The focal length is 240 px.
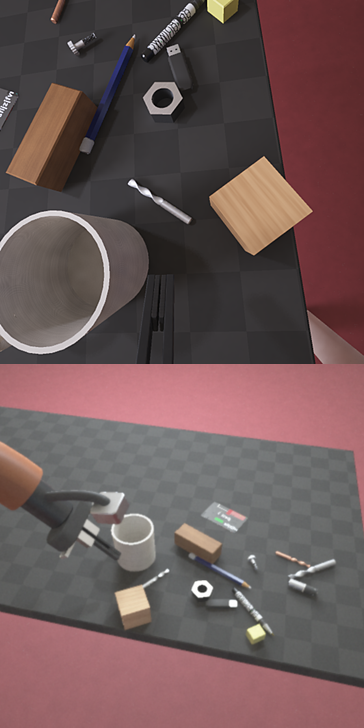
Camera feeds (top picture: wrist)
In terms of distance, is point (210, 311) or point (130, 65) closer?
point (210, 311)

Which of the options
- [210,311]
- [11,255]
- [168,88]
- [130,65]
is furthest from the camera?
[130,65]

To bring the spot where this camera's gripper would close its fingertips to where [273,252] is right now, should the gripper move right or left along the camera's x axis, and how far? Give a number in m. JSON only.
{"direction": "right", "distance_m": 0.084}

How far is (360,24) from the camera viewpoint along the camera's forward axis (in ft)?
3.84

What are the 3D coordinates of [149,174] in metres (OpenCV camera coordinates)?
(-0.030, -0.007, 0.221)

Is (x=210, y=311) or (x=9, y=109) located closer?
(x=210, y=311)

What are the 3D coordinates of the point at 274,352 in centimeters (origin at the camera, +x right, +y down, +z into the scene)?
(6.8, 12.6, 17.7)

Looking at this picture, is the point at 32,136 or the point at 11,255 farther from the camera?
the point at 32,136

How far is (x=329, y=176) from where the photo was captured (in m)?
1.04

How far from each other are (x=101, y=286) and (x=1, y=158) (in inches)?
6.69

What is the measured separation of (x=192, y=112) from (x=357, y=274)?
107.4 cm

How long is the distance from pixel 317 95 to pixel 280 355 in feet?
4.01

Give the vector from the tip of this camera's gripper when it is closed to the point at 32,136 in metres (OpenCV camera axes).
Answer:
(-0.117, -0.093, 0.078)

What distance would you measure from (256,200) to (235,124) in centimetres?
9.0

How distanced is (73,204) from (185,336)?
0.491 ft

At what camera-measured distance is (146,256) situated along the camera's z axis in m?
0.20

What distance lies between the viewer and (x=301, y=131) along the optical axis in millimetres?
1096

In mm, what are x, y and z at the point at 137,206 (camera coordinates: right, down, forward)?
(-40, 22, 216)

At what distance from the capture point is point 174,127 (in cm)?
22.8

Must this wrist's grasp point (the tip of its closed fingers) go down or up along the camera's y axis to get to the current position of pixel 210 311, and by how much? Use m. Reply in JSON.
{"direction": "down", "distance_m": 0.049}

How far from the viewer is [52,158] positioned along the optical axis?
204 mm

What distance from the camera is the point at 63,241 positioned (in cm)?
19.6

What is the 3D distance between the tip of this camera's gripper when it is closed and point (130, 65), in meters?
0.22

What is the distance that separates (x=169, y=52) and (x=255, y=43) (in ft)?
0.28

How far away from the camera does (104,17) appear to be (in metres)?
0.27

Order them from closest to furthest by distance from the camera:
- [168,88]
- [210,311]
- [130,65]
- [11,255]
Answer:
[11,255] → [210,311] → [168,88] → [130,65]

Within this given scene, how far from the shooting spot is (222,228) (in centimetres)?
20.2
